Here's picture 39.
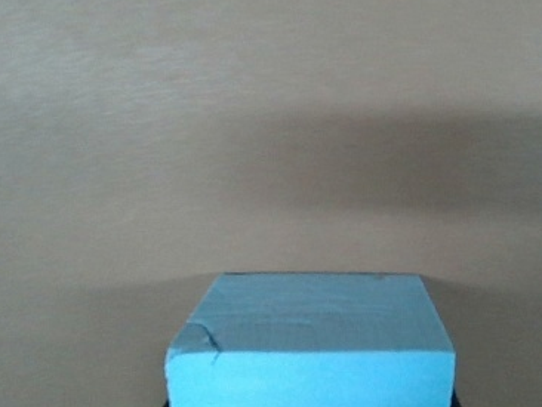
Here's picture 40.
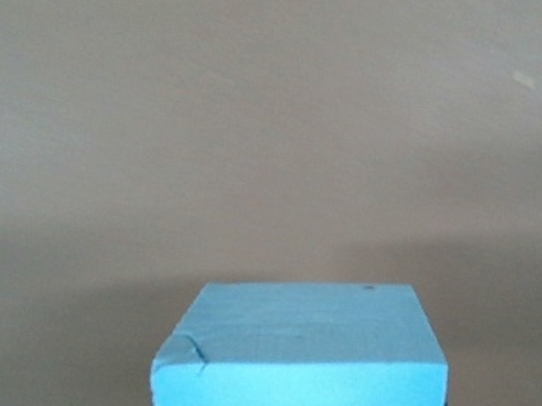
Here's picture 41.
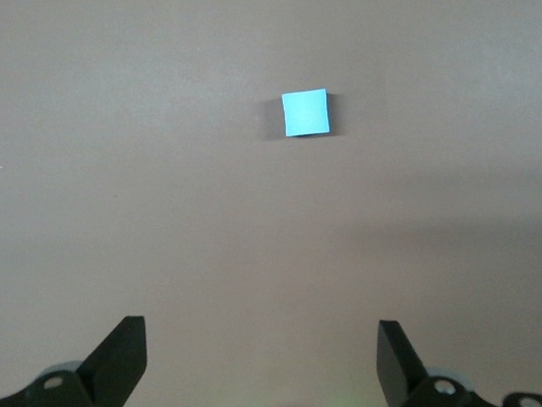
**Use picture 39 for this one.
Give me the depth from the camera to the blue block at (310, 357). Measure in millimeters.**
121 millimetres

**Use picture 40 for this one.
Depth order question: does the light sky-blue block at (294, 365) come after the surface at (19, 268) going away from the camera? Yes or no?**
no

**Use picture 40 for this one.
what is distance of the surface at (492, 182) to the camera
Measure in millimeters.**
280 millimetres

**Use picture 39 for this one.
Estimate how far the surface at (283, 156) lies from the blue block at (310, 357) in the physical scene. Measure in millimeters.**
65 millimetres

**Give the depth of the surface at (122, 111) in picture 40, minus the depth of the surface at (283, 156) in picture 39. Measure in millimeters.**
116 millimetres

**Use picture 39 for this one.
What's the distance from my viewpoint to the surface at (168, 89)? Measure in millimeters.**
167 millimetres

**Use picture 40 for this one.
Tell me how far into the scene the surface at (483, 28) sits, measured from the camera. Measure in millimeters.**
275 millimetres

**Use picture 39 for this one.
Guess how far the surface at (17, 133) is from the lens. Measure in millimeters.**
173 millimetres

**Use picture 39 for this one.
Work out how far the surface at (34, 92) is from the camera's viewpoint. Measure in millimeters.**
171 millimetres

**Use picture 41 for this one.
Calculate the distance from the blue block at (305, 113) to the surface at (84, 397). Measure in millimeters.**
479 millimetres

